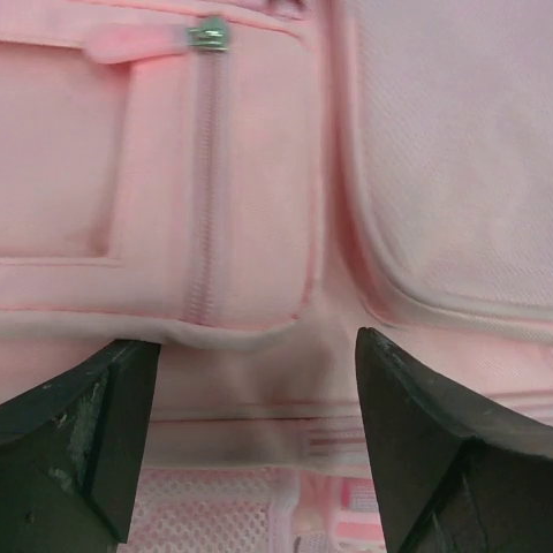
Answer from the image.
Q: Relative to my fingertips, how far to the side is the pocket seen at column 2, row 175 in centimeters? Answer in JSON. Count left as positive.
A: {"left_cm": 7.6}
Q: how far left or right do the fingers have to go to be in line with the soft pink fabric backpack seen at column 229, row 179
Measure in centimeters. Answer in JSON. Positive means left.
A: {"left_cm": 0.7}
